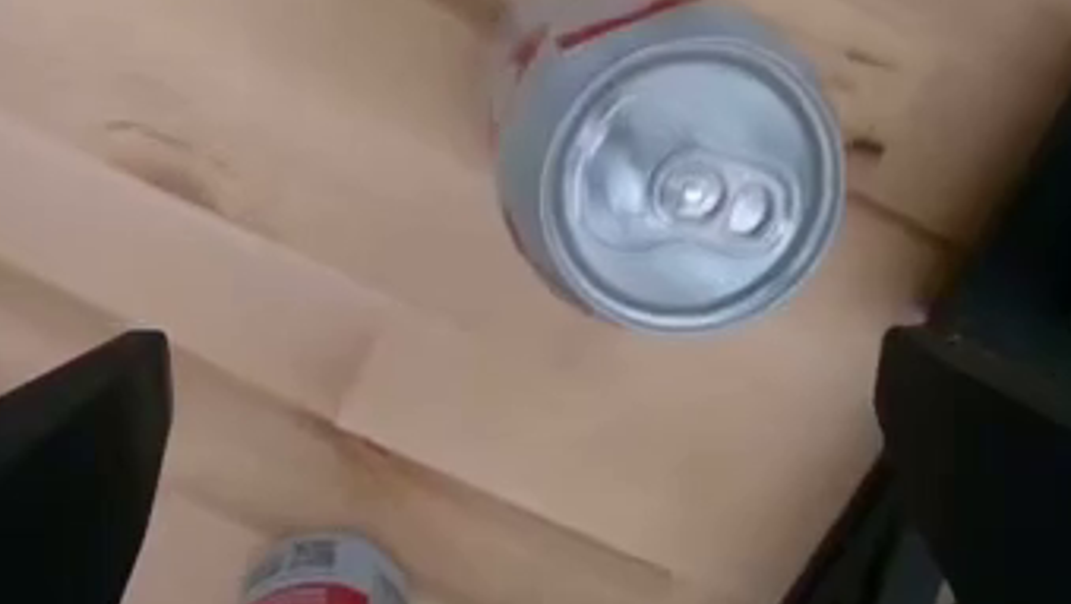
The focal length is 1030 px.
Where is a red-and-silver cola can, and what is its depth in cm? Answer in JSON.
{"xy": [661, 118], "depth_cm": 17.7}
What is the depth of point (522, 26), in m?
0.28
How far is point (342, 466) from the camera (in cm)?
32.7
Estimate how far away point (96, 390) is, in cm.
8.9
